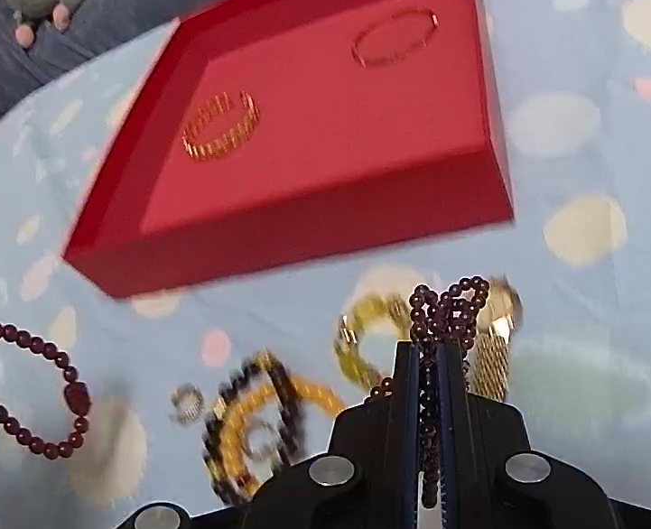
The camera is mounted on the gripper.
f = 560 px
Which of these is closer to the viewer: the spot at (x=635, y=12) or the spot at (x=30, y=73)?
spot at (x=635, y=12)

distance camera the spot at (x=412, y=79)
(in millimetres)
320

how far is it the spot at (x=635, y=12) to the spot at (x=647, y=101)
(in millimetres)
84

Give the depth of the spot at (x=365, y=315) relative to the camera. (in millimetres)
241

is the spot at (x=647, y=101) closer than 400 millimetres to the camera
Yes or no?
Yes

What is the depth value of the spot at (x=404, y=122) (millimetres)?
301

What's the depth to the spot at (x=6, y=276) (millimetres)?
430

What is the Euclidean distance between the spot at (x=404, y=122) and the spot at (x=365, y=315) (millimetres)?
120

